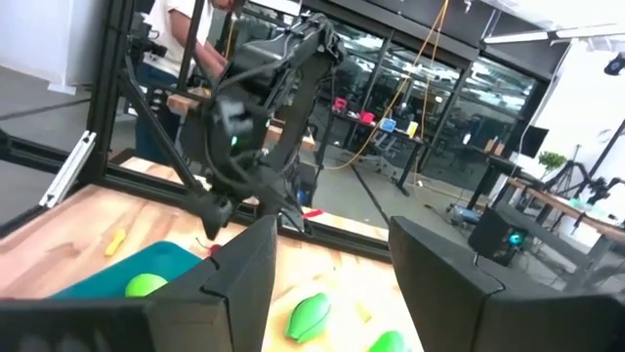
Query: Camera-to-surface at (x=216, y=122) range in meters? Leave out the unit.
Result: 0.33
Query: How distant is the surface at (x=376, y=23) from the surface at (x=36, y=21) in meters? Leave out the unit.
Result: 3.89
Query: What's the camera-distance offset of the surface at (x=426, y=59) beyond the surface at (x=177, y=78) in meters? Leave out the unit.
Result: 2.70
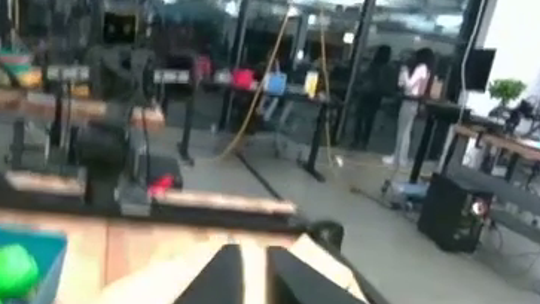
Query: Camera-to-surface at (x=469, y=152) range in meters? Leave out the unit.
Result: 4.08
Query: How distant is the surface at (x=264, y=152) from the surface at (x=469, y=152) in meters? Leave out the unit.
Result: 1.99
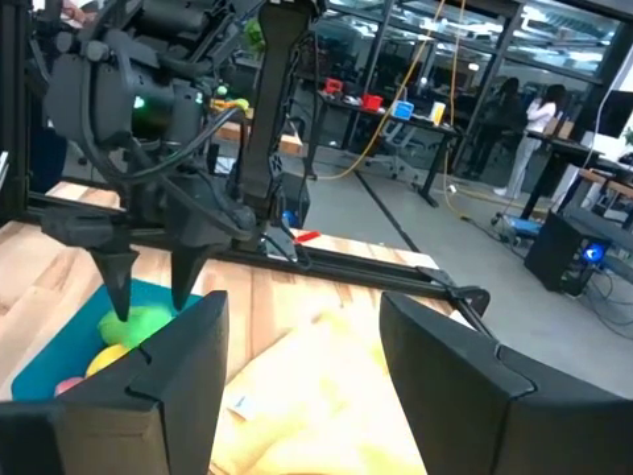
Query: Camera-to-surface at (x=62, y=66) range in meters? Leave out the unit.
Result: 0.26
Query: How distant is the surface at (x=365, y=302) from the surface at (x=62, y=66) in meters? Leave out the unit.
Result: 0.53
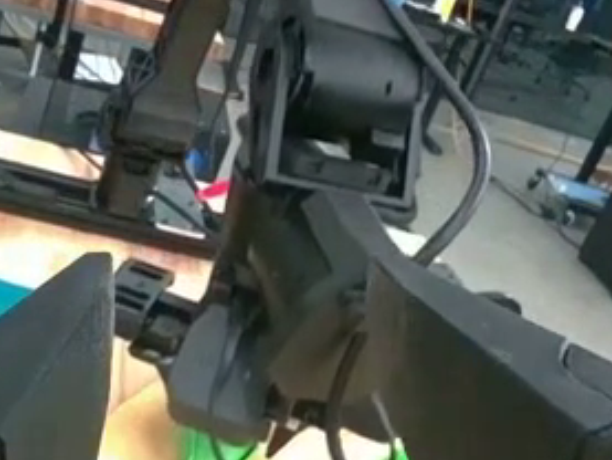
Query: Camera-to-surface at (x=85, y=326) range in meters? Leave out the unit.
Result: 0.08
Query: How distant is the surface at (x=414, y=202) from the surface at (x=504, y=222) in meters? Leave out the unit.
Result: 3.70
